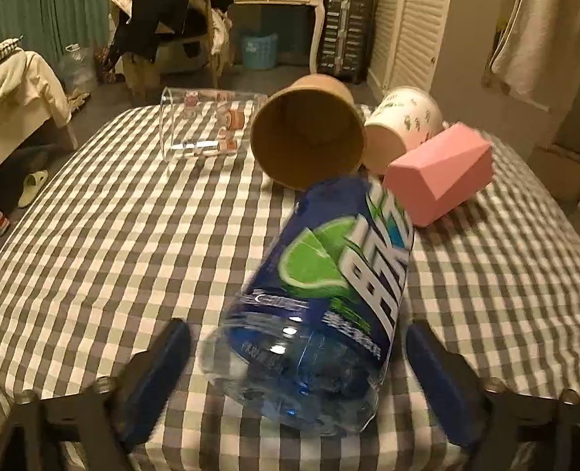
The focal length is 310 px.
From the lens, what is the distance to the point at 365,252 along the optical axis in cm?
11.2

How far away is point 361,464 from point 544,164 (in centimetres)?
164.9

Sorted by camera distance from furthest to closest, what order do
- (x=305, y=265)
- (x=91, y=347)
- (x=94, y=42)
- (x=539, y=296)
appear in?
(x=94, y=42) → (x=539, y=296) → (x=91, y=347) → (x=305, y=265)

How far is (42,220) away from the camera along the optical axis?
213 mm

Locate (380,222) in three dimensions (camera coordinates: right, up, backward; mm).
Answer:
(38, 5, -126)

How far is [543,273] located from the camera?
0.191 m

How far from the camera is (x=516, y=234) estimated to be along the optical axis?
22.4 centimetres

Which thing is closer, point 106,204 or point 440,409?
point 440,409

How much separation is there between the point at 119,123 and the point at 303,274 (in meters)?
0.372

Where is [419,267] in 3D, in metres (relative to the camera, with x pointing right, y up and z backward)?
(0.088, -0.021, -0.194)

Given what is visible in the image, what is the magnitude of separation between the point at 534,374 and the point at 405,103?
247 mm

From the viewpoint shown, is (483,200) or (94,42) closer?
(483,200)

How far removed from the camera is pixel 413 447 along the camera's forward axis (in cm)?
11.4

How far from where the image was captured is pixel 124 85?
1952mm

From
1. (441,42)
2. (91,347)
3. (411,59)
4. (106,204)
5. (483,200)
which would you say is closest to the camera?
(91,347)

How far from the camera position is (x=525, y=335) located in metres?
0.154

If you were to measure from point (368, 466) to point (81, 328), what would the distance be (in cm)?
17.8

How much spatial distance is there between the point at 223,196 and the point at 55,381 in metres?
0.185

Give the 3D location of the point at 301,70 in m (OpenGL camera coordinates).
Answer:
(0.081, 1.284, -2.144)

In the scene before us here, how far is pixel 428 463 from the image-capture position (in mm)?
111

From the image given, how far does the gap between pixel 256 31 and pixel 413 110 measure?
2.364 meters

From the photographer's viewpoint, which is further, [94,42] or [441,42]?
[94,42]

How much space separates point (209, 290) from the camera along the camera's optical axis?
7.01 inches
